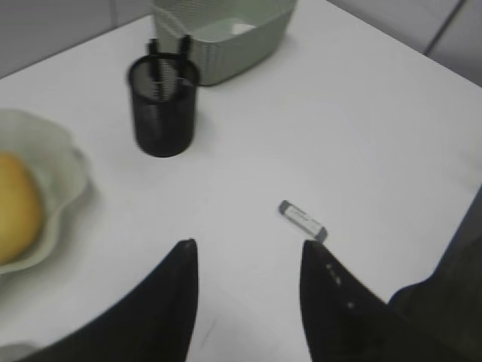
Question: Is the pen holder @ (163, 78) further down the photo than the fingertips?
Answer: No.

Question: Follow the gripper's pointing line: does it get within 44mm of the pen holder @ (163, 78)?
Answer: No.

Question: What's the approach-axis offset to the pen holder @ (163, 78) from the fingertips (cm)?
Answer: 35.7

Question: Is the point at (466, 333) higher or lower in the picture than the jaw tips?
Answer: Lower.

